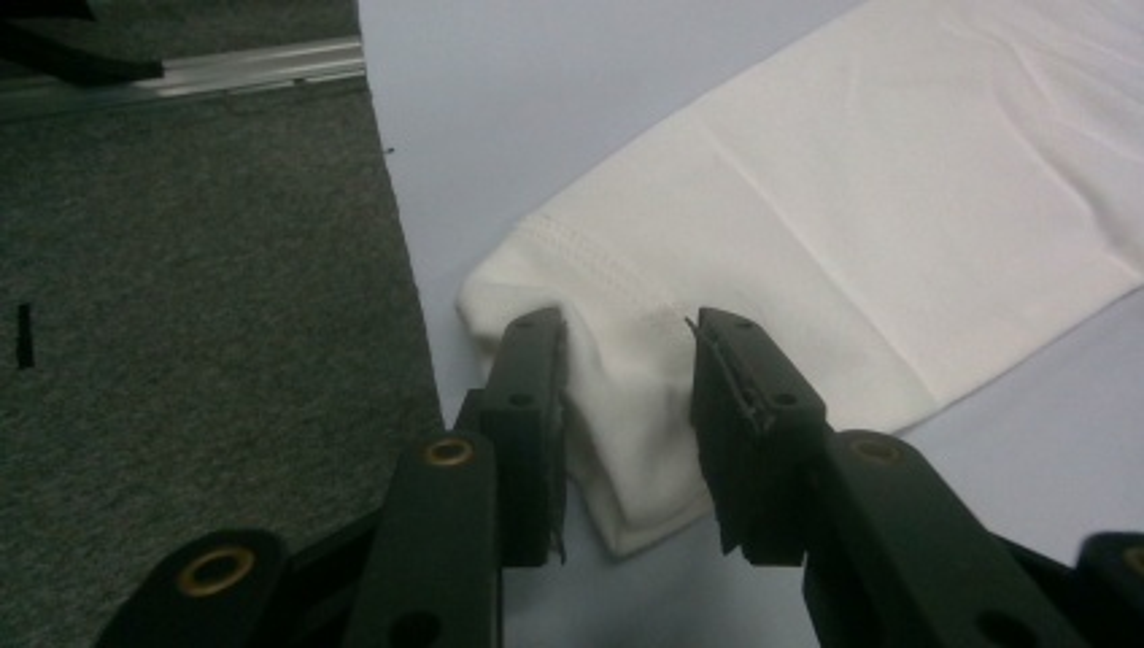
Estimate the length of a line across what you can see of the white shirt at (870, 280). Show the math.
Real size ≈ 9.7 cm
Opposite edges: (750, 71), (943, 405)
Apparent size = sqrt((943 - 750)^2 + (405 - 71)^2) = 386 px
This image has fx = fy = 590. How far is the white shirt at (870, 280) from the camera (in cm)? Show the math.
Distance = focal length * real size / apparent size = 590 * 9.7 / 386 = 14.8 cm
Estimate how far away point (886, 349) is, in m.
0.125
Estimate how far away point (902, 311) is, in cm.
13.0
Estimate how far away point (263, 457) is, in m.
0.748
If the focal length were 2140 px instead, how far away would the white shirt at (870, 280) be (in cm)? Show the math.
Distance = focal length * real size / apparent size = 2140 * 9.7 / 386 = 53.8 cm
